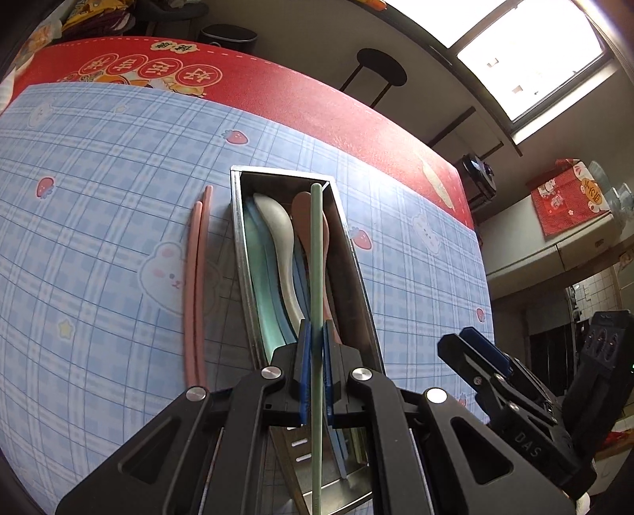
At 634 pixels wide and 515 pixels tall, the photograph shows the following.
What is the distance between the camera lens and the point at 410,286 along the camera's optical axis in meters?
0.276

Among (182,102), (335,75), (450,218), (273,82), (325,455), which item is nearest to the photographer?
(325,455)

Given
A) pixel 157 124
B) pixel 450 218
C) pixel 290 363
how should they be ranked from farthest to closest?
pixel 450 218
pixel 157 124
pixel 290 363

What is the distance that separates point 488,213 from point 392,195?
182.7 cm

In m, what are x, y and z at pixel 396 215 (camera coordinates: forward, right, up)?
(0.313, 0.110, 0.065)

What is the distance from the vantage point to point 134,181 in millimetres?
166

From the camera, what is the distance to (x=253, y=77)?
0.297 m

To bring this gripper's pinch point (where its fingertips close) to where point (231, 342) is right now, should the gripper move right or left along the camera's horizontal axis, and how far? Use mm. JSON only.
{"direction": "left", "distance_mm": 61}

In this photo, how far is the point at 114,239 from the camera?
0.145m

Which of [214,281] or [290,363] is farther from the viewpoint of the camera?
[214,281]

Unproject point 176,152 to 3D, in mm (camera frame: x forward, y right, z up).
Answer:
(196, -138, 110)

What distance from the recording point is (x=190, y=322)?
0.153 metres

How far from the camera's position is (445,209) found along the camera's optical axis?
0.404 metres

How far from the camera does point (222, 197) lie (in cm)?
20.4

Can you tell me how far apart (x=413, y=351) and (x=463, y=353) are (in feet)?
0.421

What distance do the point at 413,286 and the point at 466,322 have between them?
0.132m

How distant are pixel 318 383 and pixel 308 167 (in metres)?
0.230

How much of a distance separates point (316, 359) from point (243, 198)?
14.3cm

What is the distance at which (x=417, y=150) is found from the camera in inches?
17.54

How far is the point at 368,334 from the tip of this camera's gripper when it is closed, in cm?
6.4

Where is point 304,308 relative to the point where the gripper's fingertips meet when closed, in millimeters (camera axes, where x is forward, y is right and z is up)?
(65, -8, -2)

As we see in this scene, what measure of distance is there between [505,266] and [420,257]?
148.3 centimetres

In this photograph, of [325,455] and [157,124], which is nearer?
[325,455]

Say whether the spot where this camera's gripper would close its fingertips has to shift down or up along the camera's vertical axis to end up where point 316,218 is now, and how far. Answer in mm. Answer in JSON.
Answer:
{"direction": "up", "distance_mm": 59}

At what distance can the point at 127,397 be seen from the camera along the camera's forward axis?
113mm

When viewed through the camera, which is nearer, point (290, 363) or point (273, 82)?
point (290, 363)

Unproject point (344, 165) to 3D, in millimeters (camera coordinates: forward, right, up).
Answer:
(301, 39, 129)
